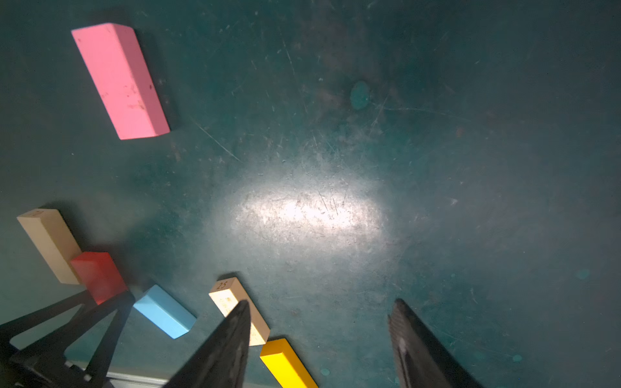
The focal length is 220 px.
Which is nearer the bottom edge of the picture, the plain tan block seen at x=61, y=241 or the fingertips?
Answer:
the fingertips
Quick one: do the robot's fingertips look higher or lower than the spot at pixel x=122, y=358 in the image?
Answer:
higher
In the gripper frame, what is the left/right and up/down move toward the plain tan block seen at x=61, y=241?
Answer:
left 24.3cm, down 4.5cm
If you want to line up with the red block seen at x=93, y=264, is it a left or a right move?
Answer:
left
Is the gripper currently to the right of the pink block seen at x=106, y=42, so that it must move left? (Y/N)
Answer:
Y
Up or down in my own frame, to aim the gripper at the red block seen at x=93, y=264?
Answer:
down
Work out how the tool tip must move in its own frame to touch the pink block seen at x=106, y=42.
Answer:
left 12.2cm, up 10.4cm, forward 8.6cm
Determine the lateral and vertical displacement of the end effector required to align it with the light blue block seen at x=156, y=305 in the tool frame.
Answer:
left 16.5cm, down 11.2cm
